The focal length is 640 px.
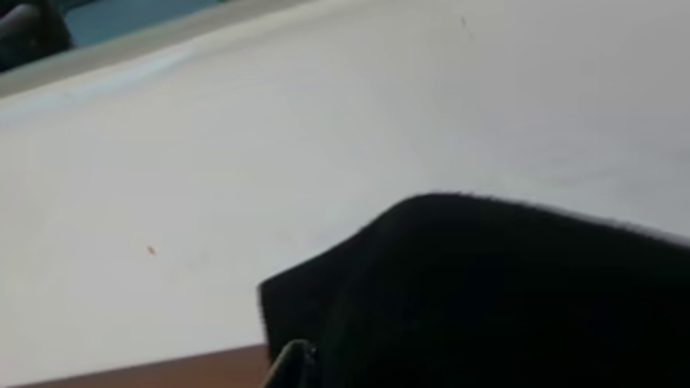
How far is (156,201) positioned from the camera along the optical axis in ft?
2.015

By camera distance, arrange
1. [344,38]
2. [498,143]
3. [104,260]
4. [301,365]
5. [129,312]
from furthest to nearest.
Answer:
[129,312]
[104,260]
[498,143]
[344,38]
[301,365]

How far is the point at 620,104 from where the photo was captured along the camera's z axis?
52.9 centimetres

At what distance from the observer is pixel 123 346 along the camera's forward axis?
755 mm

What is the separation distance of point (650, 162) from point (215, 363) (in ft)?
1.651

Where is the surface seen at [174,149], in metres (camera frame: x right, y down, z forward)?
(-0.156, -0.042, 0.574)

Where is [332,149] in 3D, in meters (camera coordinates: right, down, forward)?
(-0.012, -0.041, 0.567)

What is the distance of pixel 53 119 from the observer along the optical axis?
56.0 cm

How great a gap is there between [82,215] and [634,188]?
1.733 ft

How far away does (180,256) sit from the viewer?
25.93 inches

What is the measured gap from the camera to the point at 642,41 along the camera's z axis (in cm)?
49.4

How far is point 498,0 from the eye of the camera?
47.7 cm

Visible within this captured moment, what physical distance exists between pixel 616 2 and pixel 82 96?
44.5cm

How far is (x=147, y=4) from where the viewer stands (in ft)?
1.775

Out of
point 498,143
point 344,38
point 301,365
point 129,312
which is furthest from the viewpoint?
point 129,312

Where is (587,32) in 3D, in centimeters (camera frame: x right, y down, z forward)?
(18.9, -12.6, 49.0)

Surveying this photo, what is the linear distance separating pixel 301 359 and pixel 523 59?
0.464m

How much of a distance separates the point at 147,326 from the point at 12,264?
0.161 metres

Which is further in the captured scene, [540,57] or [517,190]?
[517,190]

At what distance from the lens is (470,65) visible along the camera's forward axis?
0.510 meters

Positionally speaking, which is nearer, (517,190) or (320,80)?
(320,80)

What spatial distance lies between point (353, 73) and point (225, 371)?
39.0 cm

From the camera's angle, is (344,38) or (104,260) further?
(104,260)
